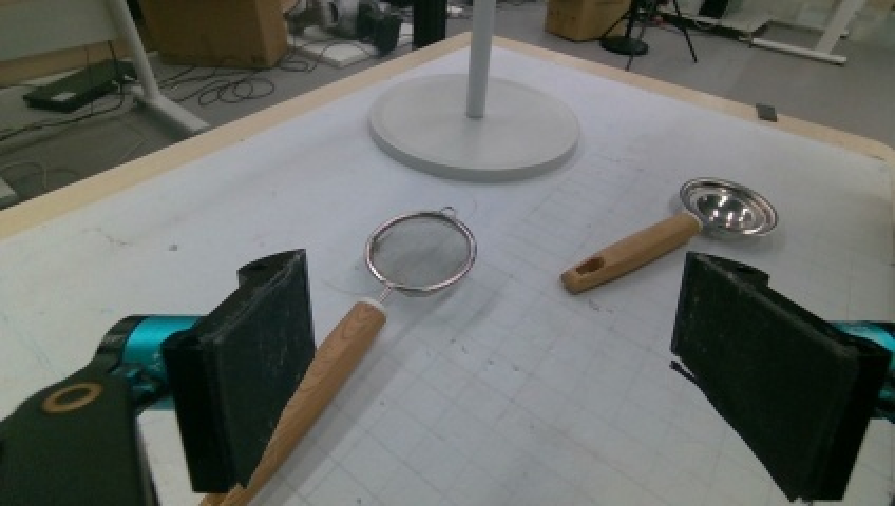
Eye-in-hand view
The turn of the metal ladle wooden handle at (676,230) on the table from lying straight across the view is 30 degrees.
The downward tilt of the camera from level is 42 degrees.
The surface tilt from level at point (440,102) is 1 degree.
